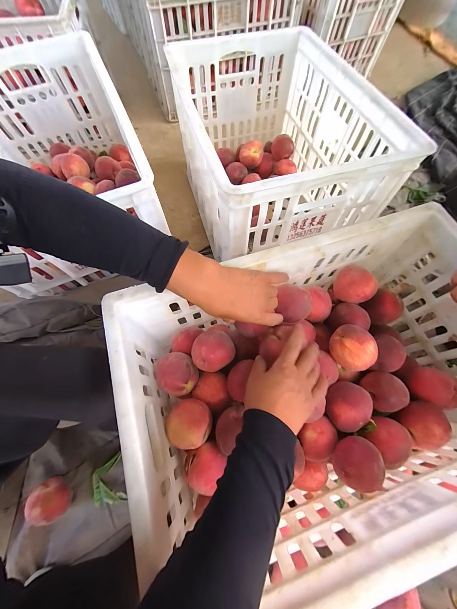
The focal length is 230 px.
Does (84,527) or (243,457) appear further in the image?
(84,527)

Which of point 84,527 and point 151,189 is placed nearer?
point 151,189

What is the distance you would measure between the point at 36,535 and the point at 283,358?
0.572m

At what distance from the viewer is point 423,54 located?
111.6 centimetres

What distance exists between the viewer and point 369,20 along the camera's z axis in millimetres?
815

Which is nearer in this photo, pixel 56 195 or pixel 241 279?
pixel 56 195

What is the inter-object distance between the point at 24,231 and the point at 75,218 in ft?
0.141

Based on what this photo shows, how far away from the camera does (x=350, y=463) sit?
0.992 feet

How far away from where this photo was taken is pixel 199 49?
0.528 meters

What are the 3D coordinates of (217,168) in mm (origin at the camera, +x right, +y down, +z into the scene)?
(-16, -196, 337)

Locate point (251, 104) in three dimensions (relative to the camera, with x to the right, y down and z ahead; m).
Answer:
(0.065, -0.579, 0.672)

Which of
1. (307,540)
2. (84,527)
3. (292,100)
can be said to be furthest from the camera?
(292,100)

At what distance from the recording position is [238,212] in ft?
1.174

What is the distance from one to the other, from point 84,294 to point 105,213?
1.089 feet

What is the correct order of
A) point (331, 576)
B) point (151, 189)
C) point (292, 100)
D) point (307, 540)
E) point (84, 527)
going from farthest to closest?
point (292, 100), point (84, 527), point (151, 189), point (307, 540), point (331, 576)

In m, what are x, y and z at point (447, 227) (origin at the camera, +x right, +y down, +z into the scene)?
(0.327, -0.114, 0.347)

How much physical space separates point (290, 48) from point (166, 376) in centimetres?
83.7

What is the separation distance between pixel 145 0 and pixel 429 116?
1.045 meters

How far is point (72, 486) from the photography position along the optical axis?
1.520 ft

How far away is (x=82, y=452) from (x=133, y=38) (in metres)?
1.604

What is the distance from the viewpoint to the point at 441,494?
252 mm

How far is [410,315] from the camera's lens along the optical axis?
0.438 m

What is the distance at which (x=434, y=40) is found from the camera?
1.144 metres
